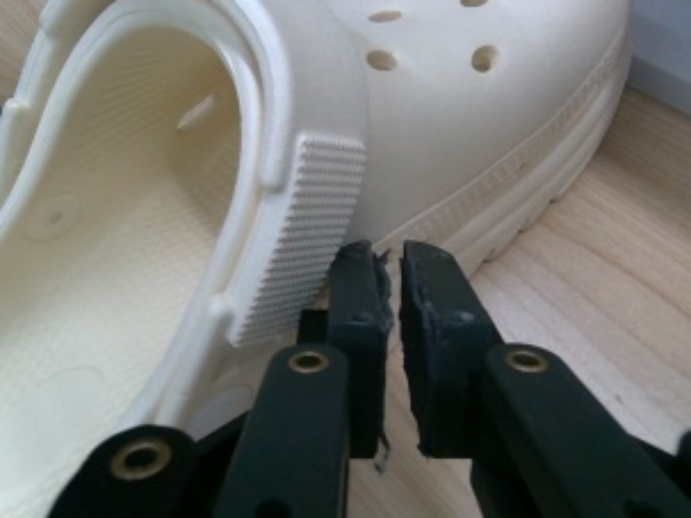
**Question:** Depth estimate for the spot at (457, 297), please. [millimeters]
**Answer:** 78 millimeters

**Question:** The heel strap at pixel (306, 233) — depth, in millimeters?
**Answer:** 81 millimeters

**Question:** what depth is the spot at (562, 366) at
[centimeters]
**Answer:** 6.8 centimeters

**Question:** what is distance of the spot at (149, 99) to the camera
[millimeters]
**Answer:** 115 millimeters

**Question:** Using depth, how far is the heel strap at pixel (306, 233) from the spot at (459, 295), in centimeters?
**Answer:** 2.6 centimeters

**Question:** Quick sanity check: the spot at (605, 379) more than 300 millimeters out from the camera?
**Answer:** no

